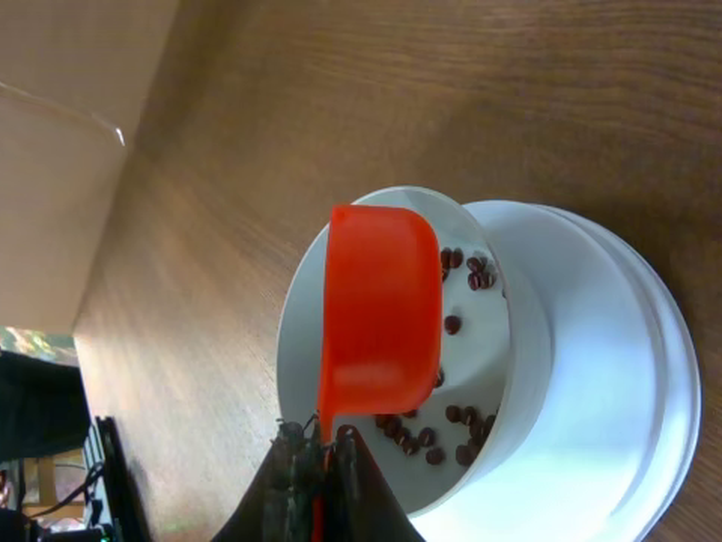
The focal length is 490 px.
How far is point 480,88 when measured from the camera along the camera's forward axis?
28.1cm

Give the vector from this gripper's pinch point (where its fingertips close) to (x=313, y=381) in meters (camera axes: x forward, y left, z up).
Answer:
(0.128, 0.015, -0.016)

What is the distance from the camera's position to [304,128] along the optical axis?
1.359ft

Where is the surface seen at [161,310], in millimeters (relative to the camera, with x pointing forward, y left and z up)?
(575, 241, -48)

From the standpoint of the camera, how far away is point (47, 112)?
0.761 meters

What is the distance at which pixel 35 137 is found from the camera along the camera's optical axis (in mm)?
769

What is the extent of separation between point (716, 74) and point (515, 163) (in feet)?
0.279

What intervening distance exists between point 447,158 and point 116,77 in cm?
73.2

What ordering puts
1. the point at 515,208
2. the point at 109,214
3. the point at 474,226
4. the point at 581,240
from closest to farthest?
1. the point at 474,226
2. the point at 581,240
3. the point at 515,208
4. the point at 109,214

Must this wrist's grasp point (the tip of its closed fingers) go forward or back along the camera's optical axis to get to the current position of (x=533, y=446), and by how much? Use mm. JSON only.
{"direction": "forward", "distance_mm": 80}

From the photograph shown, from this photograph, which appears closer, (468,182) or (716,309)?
(716,309)

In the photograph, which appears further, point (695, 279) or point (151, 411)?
point (151, 411)

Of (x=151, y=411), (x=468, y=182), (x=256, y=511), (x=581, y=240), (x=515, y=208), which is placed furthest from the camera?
(x=151, y=411)

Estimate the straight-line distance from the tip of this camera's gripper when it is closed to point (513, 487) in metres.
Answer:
0.112

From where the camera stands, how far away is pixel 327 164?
1.241ft

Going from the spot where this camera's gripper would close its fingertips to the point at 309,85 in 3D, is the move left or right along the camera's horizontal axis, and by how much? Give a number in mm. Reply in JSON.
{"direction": "left", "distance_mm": 39}

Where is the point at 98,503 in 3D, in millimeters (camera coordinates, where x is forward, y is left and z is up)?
(526, 295, -261)

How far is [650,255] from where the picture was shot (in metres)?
0.200

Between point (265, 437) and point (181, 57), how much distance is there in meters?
0.614

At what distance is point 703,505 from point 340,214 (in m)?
0.160

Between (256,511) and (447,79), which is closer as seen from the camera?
(256,511)

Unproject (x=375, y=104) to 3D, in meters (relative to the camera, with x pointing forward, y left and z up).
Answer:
(0.350, -0.010, 0.119)

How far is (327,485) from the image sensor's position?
70 millimetres

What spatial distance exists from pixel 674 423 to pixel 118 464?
596 millimetres

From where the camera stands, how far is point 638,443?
156 mm

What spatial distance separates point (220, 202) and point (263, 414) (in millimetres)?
242

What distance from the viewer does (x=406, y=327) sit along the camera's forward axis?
11.1cm
